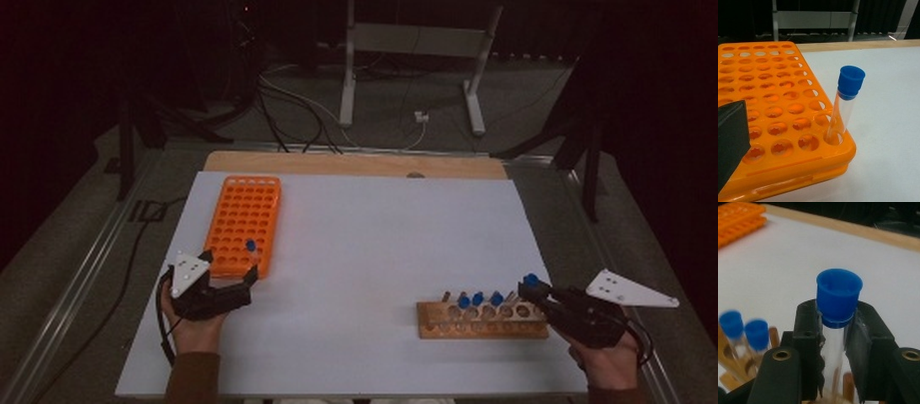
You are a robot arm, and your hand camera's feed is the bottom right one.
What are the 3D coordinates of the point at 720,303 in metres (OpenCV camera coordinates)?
(-0.164, 0.000, 0.375)

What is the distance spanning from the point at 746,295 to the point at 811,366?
33.1cm

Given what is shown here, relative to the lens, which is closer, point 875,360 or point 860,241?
point 875,360

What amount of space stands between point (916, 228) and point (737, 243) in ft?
5.821

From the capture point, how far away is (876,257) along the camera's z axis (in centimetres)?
45.3

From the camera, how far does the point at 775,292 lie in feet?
1.272

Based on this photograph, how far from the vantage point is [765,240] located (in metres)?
0.538

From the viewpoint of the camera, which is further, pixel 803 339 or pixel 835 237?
pixel 835 237

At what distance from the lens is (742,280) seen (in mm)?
420

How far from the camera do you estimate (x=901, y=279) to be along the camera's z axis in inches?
15.53

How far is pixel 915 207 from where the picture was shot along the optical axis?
1615 mm

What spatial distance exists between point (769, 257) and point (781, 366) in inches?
17.17

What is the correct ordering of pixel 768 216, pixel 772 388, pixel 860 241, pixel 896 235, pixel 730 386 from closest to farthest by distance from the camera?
1. pixel 772 388
2. pixel 730 386
3. pixel 860 241
4. pixel 896 235
5. pixel 768 216

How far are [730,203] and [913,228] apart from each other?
1.700 meters

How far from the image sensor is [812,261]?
0.454 meters

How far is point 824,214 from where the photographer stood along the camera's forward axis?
1.699 meters

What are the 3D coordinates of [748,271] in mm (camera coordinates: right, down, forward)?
(-138, -62, 442)

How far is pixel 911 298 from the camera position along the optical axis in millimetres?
357

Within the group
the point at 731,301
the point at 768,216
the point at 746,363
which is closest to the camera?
the point at 746,363

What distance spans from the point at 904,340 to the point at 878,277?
14.1 centimetres

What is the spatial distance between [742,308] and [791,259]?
15.7 cm

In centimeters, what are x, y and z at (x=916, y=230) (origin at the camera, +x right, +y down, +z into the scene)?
(79.2, -58.6, 190.7)

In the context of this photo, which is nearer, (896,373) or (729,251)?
(896,373)
